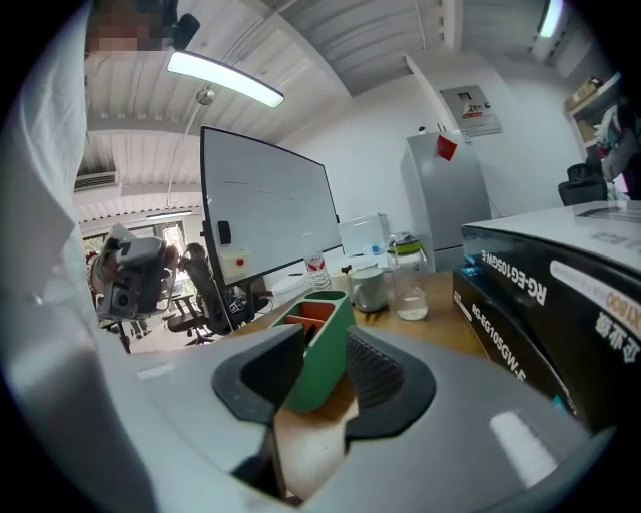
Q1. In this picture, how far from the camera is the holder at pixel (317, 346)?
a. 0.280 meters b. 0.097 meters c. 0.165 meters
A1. c. 0.165 meters

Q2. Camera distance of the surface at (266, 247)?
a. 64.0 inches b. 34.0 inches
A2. b. 34.0 inches

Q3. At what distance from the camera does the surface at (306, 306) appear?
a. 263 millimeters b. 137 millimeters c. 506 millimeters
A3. a. 263 millimeters

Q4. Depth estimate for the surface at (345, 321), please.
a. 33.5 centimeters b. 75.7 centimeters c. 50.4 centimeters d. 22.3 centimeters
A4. d. 22.3 centimeters

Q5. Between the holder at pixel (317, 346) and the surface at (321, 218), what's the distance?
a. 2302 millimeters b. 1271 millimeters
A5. b. 1271 millimeters

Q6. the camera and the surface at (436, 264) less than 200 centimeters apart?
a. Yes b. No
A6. a. Yes

